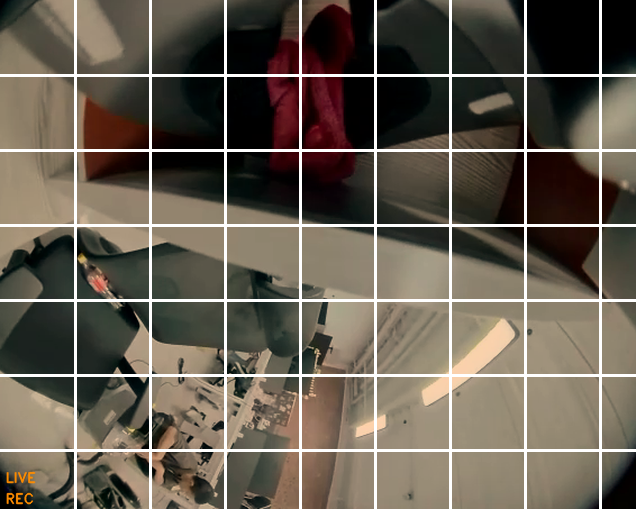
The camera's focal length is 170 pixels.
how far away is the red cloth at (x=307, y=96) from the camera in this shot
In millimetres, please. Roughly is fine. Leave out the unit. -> 70
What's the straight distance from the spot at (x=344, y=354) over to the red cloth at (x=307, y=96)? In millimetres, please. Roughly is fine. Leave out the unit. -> 5266
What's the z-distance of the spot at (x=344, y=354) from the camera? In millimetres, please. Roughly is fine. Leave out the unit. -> 4412
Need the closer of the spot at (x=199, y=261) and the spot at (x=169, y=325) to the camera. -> spot at (x=199, y=261)
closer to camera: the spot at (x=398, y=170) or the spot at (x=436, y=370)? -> spot at (x=398, y=170)
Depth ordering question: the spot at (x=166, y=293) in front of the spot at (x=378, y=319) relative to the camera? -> yes
